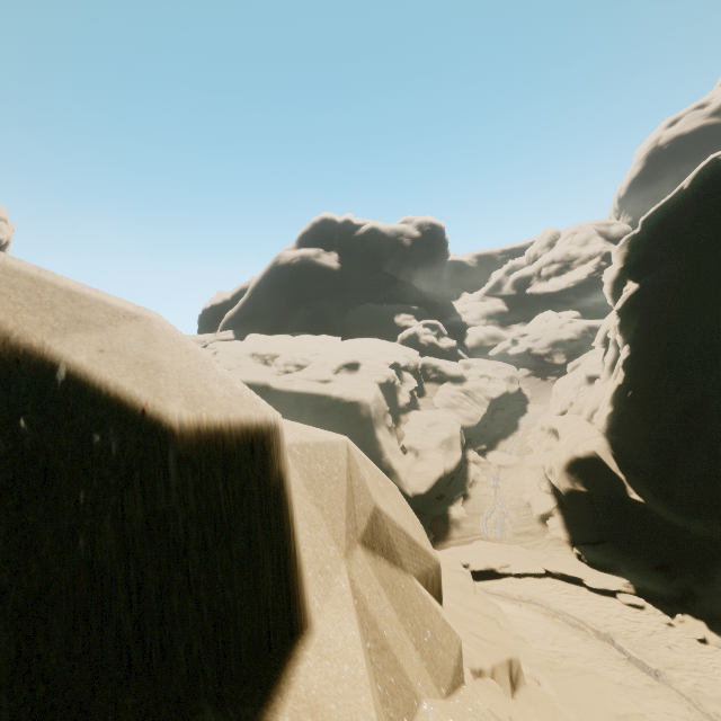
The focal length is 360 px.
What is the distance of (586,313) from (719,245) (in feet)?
222

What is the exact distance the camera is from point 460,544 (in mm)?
22844

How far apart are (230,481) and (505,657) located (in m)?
11.7

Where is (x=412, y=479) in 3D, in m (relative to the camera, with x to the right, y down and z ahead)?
(3.76, 8.54, 25.89)

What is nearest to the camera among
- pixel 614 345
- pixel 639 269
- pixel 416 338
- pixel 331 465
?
pixel 331 465

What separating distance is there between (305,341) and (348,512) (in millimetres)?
47800

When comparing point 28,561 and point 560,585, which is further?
point 560,585

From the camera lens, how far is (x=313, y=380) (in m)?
32.3

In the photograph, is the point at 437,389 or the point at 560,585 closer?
the point at 560,585

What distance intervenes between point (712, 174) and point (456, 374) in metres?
27.4

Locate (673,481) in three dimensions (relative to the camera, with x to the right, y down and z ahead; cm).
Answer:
(1588, 615, 1831)

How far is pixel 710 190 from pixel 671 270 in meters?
3.78

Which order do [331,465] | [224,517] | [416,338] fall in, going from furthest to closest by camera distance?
[416,338]
[331,465]
[224,517]

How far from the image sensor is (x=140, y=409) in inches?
24.4

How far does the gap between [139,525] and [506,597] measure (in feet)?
71.0

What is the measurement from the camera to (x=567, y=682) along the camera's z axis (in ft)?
36.1

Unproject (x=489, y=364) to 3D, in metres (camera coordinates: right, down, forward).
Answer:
(16.64, 0.51, 46.50)

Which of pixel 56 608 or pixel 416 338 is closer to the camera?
pixel 56 608

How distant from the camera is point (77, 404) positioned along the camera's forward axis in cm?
60

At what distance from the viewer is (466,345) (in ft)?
238

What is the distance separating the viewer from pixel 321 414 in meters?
28.9

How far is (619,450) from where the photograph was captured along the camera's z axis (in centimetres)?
2125

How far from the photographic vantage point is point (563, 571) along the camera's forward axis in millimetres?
18625
